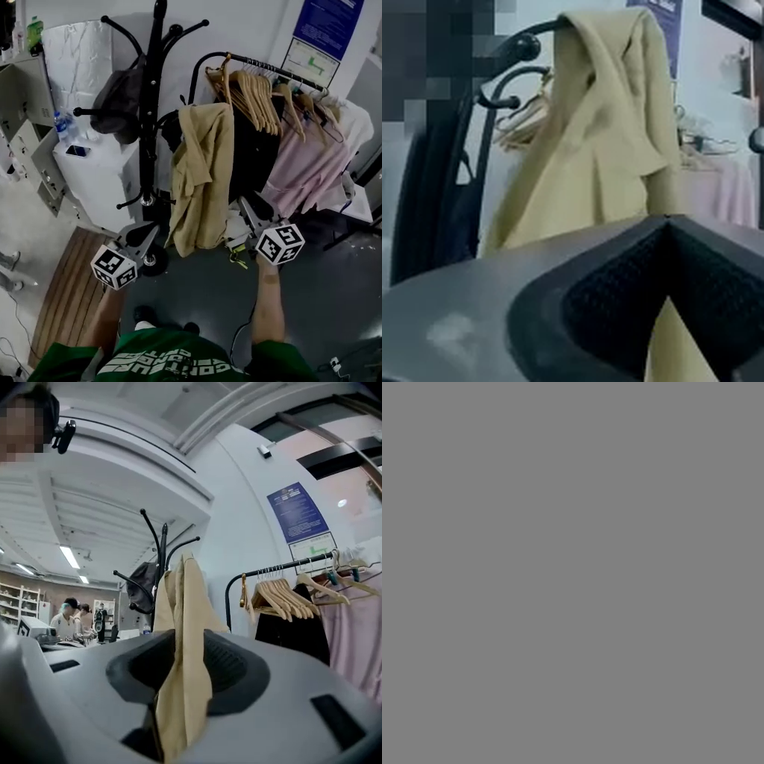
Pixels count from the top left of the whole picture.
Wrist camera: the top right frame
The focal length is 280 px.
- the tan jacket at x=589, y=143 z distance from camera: 30.2 cm
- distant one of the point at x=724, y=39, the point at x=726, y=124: The point at x=724, y=39
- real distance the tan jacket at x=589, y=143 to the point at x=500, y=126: 66.1 cm
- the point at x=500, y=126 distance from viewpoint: 89.8 cm
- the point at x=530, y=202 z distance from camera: 35.5 cm
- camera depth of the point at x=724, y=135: 99.0 cm
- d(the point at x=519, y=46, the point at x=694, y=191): 90.5 cm
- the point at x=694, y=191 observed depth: 96.1 cm
